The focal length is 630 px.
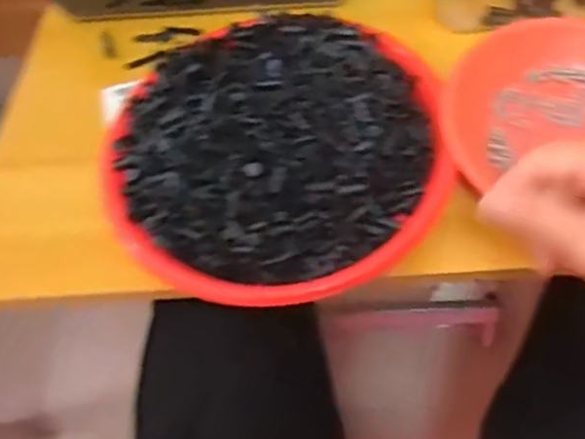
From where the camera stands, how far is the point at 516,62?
18.09 inches

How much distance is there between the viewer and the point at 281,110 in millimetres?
440

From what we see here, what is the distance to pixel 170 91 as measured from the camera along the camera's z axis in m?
0.463

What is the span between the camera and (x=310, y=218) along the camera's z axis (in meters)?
0.400

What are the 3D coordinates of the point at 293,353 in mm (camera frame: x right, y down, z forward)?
(3, 85, 426)

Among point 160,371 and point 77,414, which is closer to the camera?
point 160,371

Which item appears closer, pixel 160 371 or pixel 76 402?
pixel 160 371

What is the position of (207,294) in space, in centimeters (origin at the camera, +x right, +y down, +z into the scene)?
(-4.9, 4.3, 40.3)

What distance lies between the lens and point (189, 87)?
0.472 m

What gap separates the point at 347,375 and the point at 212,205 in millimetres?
607

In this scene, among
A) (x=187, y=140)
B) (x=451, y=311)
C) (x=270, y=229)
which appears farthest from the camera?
(x=451, y=311)

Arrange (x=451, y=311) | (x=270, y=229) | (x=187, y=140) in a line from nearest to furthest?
(x=270, y=229), (x=187, y=140), (x=451, y=311)

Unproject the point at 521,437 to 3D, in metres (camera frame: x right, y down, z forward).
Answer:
(0.176, 0.165, 0.484)

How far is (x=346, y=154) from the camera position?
16.47 inches

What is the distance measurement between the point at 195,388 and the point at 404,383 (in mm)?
560

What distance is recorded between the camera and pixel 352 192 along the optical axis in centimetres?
40.5

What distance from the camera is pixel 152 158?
431mm

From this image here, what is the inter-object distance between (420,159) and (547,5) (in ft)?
0.695

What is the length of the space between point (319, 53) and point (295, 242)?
0.151 metres

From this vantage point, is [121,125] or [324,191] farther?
[121,125]

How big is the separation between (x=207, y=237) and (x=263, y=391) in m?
0.105

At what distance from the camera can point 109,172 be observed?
1.450ft

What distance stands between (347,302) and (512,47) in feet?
1.730
